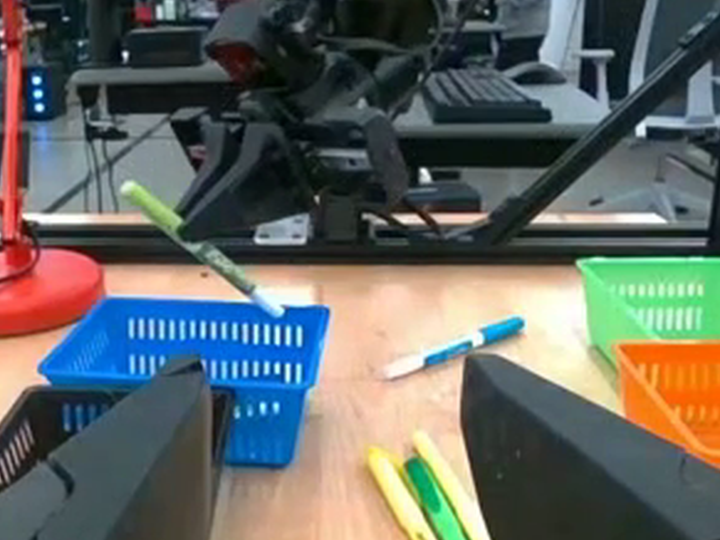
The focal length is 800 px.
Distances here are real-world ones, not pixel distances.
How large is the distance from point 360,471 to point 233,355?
0.12 meters

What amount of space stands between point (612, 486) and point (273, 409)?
364mm

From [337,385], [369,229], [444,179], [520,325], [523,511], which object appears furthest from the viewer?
[444,179]

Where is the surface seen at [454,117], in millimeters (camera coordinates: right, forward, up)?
(124, 1109, 208)

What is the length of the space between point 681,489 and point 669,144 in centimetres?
386.2

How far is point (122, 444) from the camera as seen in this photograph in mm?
77

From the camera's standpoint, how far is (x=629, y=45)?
3645 mm

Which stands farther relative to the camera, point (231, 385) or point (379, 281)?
point (379, 281)

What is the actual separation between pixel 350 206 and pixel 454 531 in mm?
433

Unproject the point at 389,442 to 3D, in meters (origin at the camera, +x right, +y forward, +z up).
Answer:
(0.015, 0.472, -0.099)

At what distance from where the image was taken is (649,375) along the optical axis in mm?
467

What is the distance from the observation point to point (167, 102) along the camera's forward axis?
111.9 cm

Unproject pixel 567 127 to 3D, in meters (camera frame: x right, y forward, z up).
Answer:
(0.266, 1.077, 0.186)

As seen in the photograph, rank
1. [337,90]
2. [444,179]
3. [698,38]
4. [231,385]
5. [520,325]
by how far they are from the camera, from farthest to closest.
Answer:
[444,179] > [698,38] > [520,325] > [337,90] > [231,385]

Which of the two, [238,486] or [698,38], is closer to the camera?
[238,486]

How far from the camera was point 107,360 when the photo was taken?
0.50m

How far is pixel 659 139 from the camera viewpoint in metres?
3.45

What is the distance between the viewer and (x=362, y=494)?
424 mm

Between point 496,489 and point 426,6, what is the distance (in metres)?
0.41

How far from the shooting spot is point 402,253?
767 millimetres

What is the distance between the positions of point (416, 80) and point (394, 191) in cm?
9.8

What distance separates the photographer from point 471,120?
3.634ft

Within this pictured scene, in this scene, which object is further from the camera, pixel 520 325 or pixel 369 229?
pixel 369 229
